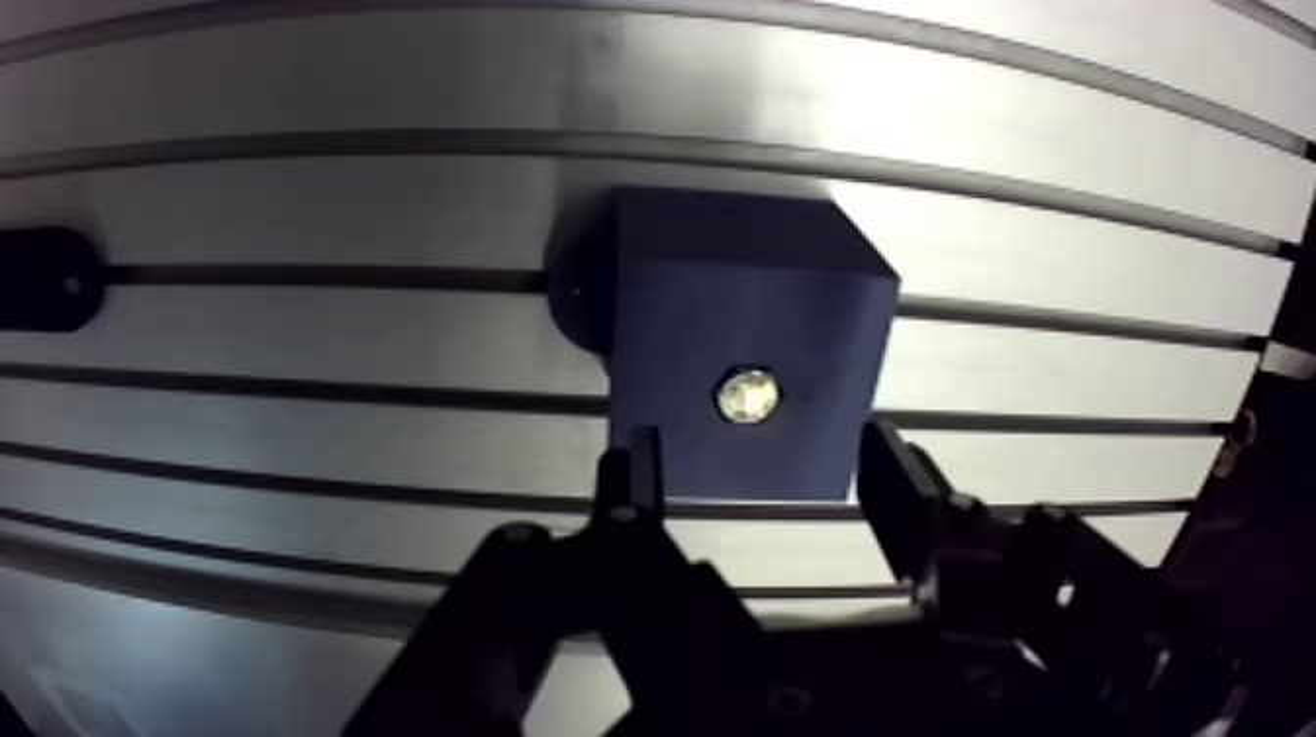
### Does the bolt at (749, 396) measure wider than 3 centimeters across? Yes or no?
no

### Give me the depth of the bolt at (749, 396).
20.2 centimeters

